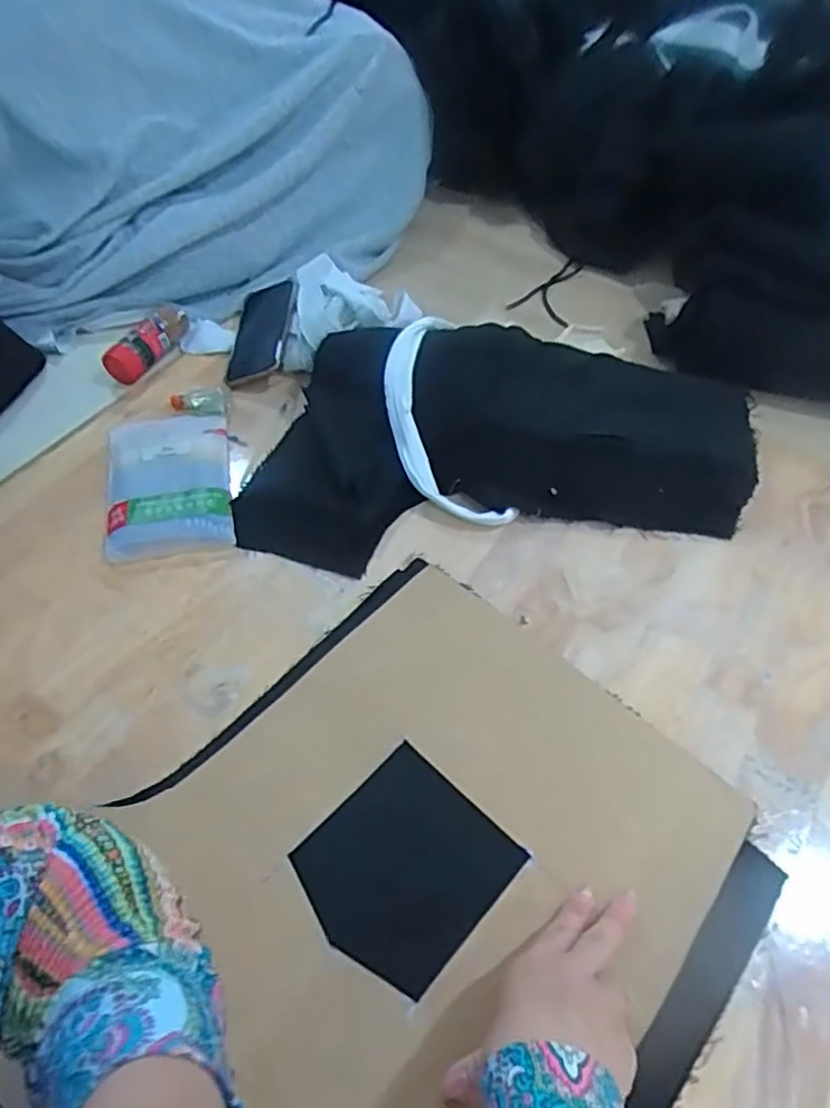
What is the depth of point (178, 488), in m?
0.66
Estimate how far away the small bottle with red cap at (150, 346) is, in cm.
78.7
